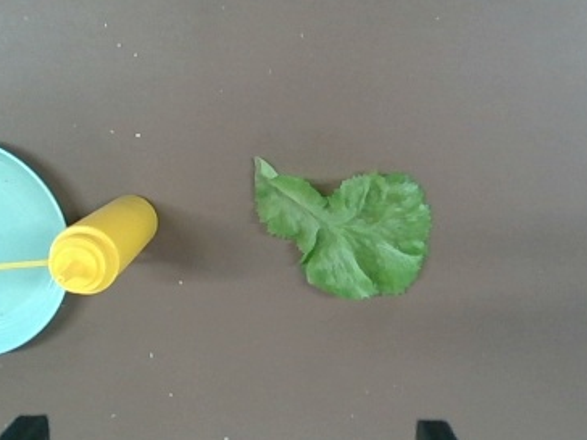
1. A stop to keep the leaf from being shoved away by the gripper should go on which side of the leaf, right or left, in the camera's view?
right
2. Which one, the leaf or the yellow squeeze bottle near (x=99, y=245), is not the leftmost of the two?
the leaf
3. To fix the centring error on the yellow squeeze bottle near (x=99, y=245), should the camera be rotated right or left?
left
